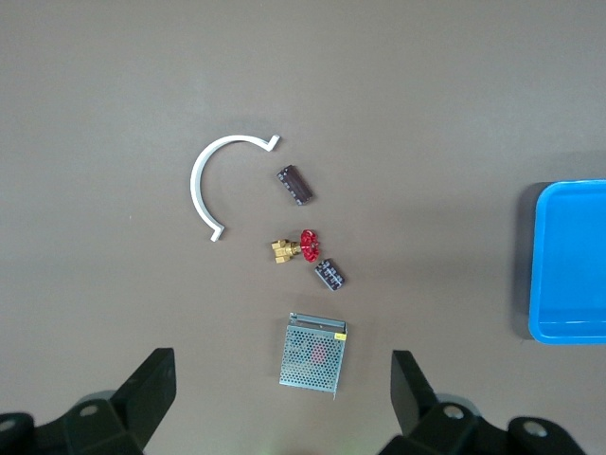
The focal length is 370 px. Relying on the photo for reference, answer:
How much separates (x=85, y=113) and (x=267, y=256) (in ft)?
1.252

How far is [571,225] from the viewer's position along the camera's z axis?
584 mm

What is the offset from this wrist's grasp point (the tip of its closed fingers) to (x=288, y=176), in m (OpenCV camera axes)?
(-0.017, -0.148, 0.413)

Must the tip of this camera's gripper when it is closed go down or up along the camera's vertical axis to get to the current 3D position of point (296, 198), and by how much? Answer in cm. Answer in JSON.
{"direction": "up", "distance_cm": 11.4}

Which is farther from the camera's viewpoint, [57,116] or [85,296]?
[85,296]

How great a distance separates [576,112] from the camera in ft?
1.830

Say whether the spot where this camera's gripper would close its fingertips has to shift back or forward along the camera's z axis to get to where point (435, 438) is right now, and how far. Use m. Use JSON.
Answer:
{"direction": "back", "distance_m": 0.073}

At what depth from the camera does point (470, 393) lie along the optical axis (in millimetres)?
649

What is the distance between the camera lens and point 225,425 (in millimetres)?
687

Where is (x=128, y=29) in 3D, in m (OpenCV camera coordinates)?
(-0.280, -0.318, 0.574)

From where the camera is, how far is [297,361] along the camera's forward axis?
615 millimetres

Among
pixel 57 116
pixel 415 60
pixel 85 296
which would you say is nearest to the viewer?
pixel 415 60

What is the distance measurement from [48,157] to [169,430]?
541 mm

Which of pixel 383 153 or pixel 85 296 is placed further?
pixel 85 296

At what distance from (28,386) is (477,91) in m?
0.953

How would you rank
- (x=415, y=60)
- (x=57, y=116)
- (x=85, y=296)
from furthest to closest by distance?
1. (x=85, y=296)
2. (x=57, y=116)
3. (x=415, y=60)

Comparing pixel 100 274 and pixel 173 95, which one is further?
pixel 100 274

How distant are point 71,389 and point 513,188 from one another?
0.868m

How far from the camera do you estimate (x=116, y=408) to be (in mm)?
112

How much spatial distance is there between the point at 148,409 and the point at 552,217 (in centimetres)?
64.7

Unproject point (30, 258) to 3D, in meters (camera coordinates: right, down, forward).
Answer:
(-0.492, 0.048, 0.650)

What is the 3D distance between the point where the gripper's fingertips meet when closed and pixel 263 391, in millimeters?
561

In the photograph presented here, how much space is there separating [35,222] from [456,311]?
0.748 meters

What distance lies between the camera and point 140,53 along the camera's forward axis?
579 mm

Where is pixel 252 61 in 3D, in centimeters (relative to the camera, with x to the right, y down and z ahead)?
(-8.4, -26.6, 57.1)

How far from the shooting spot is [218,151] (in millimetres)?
599

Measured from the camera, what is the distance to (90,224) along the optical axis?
63.4cm
